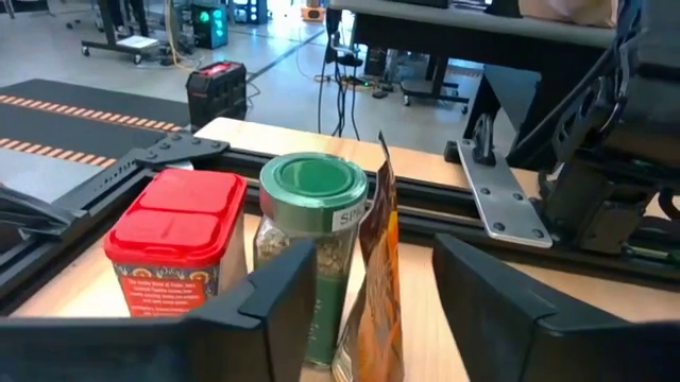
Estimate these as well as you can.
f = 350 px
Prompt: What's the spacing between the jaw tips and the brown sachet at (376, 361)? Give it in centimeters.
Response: approx. 4.9 centimeters

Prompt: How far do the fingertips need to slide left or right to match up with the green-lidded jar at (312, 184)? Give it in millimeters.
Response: left by 22 millimeters

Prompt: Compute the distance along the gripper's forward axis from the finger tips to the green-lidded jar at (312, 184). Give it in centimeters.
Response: approx. 3.6 centimeters

